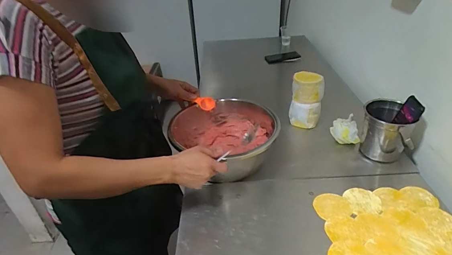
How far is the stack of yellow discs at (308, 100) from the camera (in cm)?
98.5
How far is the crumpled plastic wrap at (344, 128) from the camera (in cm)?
88.6
